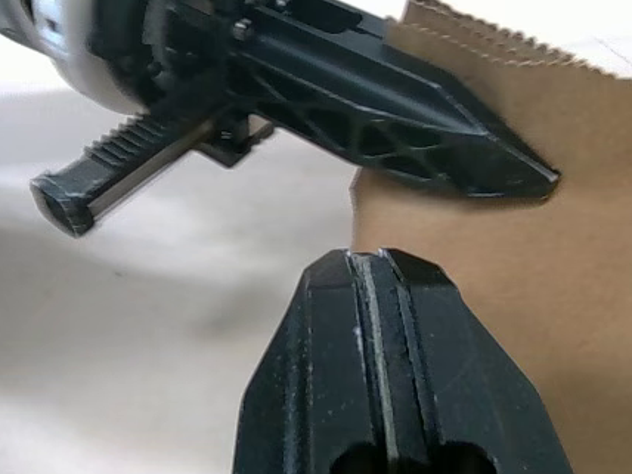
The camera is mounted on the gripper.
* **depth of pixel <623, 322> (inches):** 4
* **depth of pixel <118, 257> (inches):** 9
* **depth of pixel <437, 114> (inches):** 5
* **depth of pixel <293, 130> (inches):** 5
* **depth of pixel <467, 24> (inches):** 5
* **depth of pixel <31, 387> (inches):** 8
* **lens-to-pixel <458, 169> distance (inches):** 5
